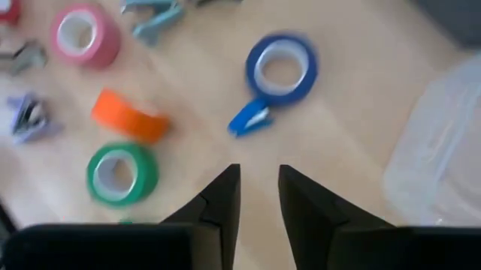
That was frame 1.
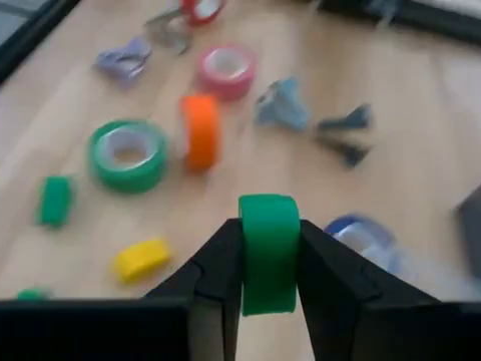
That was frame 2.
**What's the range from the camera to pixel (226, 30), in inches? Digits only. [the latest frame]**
16.4

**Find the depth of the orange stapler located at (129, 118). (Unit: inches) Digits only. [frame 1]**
7.6

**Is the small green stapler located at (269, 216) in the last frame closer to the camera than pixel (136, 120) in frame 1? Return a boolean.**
True

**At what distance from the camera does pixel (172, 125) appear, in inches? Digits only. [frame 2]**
12.3

